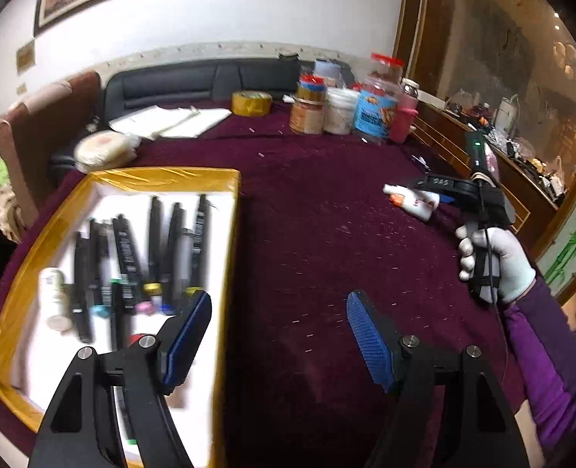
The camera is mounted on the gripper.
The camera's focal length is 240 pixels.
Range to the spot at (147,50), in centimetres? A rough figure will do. approximately 106 centimetres
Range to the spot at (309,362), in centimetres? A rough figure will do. approximately 17 centimetres
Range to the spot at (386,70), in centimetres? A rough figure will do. approximately 41 centimetres
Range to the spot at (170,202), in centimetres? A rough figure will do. approximately 27 centimetres
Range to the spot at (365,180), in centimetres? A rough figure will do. approximately 39 centimetres
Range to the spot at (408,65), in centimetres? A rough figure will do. approximately 121 centimetres
